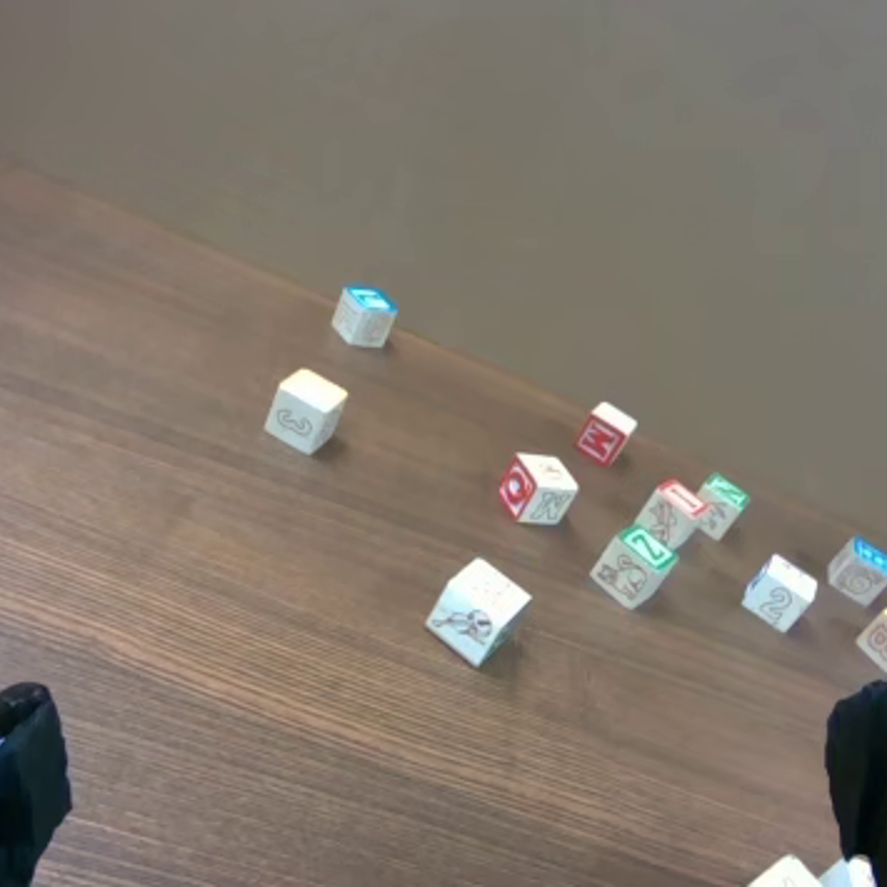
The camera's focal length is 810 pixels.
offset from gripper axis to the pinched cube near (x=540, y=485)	Right by 1.7 inches; down by 5.9 inches.
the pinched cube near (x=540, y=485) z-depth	17.7 inches.
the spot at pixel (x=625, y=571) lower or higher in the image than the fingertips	Higher.
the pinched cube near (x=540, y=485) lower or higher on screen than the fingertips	Higher.
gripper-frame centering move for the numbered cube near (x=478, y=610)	Right by 0.3 inches; down by 5.7 inches.
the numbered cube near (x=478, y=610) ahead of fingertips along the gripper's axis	8.1 inches.
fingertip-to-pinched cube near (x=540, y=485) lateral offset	Right by 1.7 inches.
